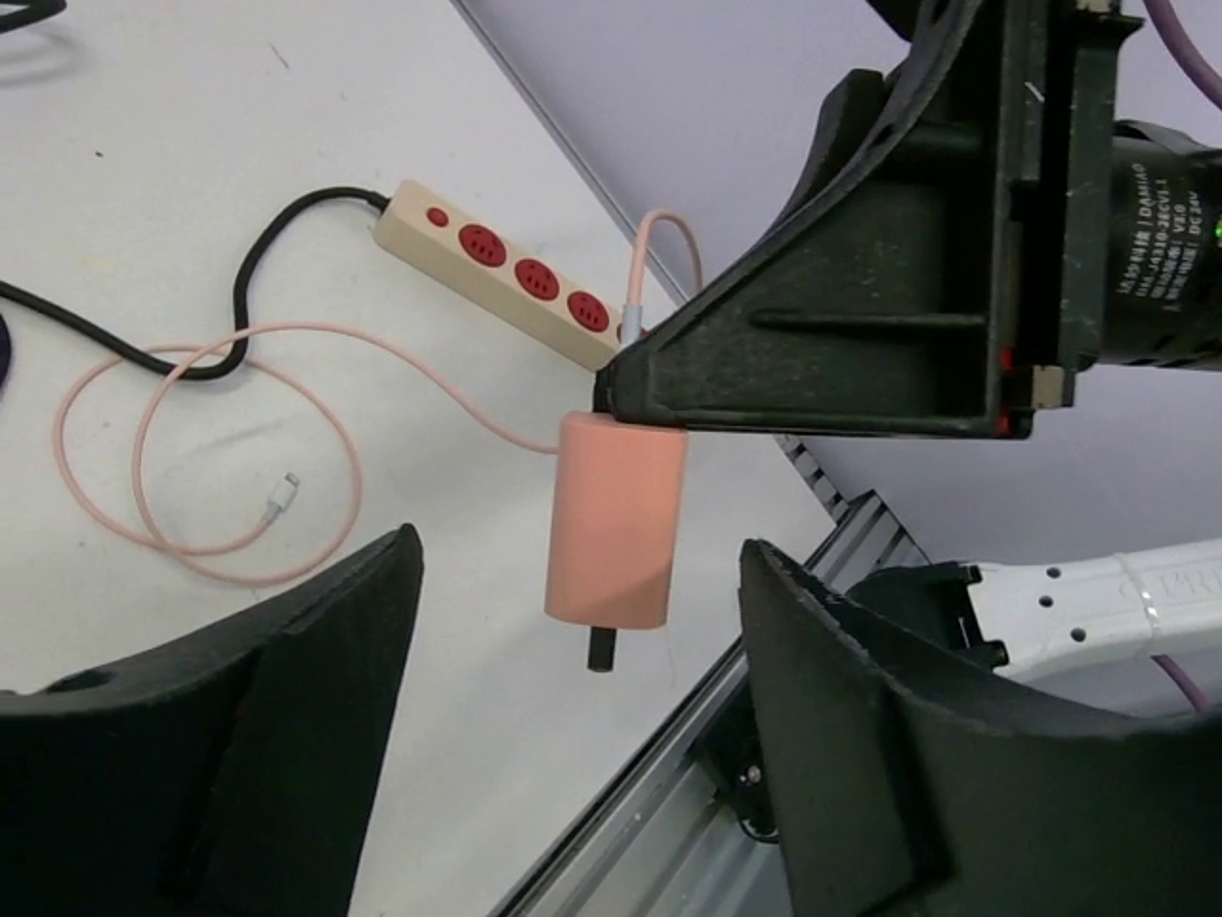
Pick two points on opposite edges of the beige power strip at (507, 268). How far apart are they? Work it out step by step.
Actual span ≈ 5.1 cm
Edge pixels: (484, 307), (520, 248)
Span in pixels = √((520 - 484)² + (307 - 248)²) = 69 px
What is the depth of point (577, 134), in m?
0.789
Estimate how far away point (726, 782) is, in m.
0.436
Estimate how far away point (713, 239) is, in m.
0.743
